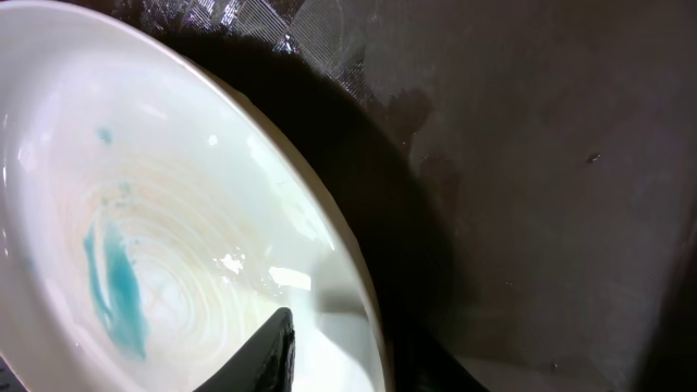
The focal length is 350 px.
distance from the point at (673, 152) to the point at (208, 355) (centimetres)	15
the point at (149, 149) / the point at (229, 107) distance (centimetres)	4
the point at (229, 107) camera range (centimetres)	9
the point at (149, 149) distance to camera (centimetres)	11
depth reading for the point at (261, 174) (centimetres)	9
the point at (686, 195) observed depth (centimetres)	6
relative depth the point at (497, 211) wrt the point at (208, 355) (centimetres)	-6
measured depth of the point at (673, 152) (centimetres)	6
